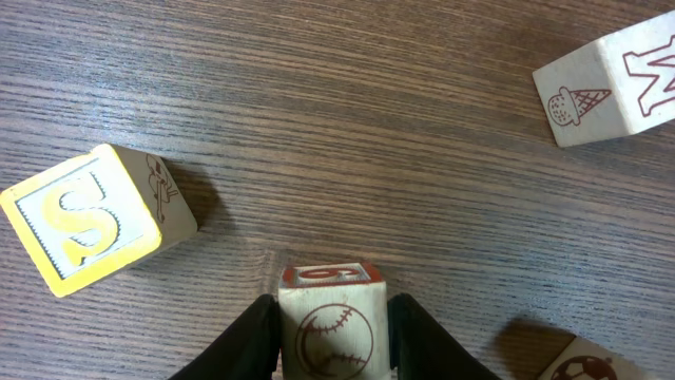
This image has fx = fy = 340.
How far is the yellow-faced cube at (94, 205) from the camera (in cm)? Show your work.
Actual size ~ 3.0 cm
Edges: (72, 159), (124, 267)
Size in the image = sqrt((124 - 72)**2 + (267 - 159)**2) = 120 px
Depth = focal length * actual size / size in the image = 340 * 3.0 / 120 = 8.5 cm
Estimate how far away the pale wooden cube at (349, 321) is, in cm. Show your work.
Actual size ~ 2.8 cm
Edges: (283, 325), (387, 320)
Size in the image = sqrt((387 - 283)**2 + (325 - 320)**2) = 104 px
Depth = focal length * actual size / size in the image = 340 * 2.8 / 104 = 9.2 cm
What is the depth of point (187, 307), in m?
0.116
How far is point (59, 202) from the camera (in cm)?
8.5
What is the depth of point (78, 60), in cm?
11.4
